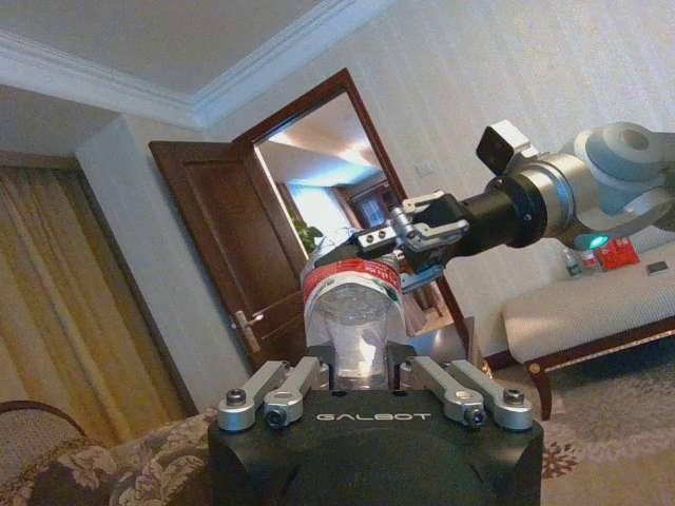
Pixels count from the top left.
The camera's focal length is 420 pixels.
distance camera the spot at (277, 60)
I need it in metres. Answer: Approx. 2.680 m
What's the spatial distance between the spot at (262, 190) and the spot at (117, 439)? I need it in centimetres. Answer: Approx. 170.1 cm
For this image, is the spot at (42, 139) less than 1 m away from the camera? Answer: No
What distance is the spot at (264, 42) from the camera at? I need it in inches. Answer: Approx. 103.1 in
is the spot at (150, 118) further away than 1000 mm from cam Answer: Yes
